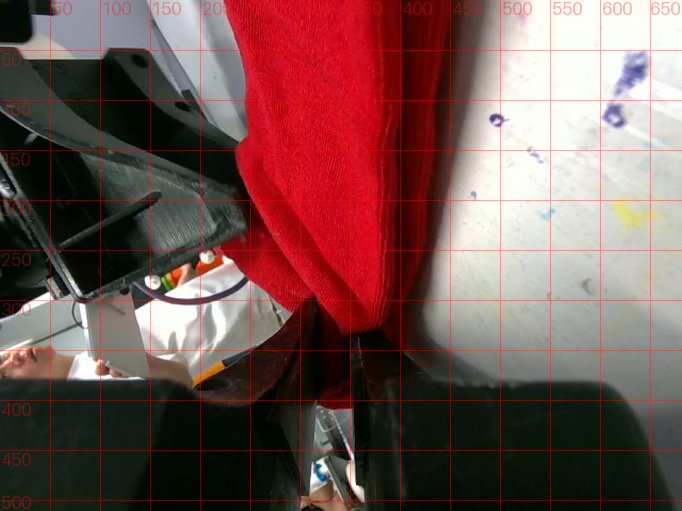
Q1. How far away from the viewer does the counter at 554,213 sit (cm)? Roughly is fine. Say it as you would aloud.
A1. five centimetres

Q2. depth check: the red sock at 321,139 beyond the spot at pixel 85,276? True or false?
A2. false

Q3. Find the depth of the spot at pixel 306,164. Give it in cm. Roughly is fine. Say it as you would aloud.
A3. ten centimetres

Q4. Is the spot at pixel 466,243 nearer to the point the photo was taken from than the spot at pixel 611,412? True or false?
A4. false

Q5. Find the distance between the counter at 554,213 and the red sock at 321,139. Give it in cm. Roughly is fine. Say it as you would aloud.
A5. five centimetres

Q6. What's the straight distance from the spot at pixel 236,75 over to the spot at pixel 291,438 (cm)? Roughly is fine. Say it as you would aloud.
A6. nineteen centimetres

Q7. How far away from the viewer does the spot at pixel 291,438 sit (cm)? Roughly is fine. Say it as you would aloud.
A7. eight centimetres

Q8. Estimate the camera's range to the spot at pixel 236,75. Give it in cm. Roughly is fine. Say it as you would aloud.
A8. twenty-two centimetres

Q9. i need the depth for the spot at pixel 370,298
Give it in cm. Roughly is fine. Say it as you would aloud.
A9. ten centimetres

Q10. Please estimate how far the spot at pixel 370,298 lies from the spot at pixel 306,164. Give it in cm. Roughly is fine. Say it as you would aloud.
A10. three centimetres

